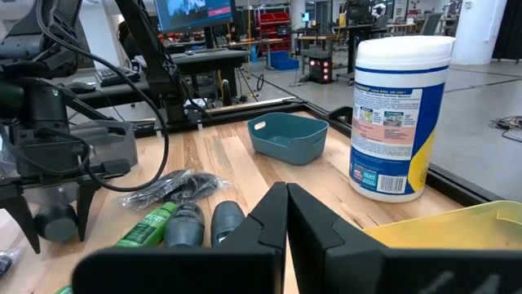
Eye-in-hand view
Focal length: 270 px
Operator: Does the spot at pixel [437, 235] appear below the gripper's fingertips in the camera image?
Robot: yes
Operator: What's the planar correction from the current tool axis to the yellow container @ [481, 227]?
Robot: 20.5 centimeters to the right and 10.6 centimeters down
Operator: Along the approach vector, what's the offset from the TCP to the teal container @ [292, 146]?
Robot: 34.8 centimeters
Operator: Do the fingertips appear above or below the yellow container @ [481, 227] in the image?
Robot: above
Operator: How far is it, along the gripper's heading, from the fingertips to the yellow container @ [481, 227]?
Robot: 11.8 centimeters
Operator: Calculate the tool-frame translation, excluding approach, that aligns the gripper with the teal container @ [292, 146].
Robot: 4.5 centimeters to the right and 10.6 centimeters down
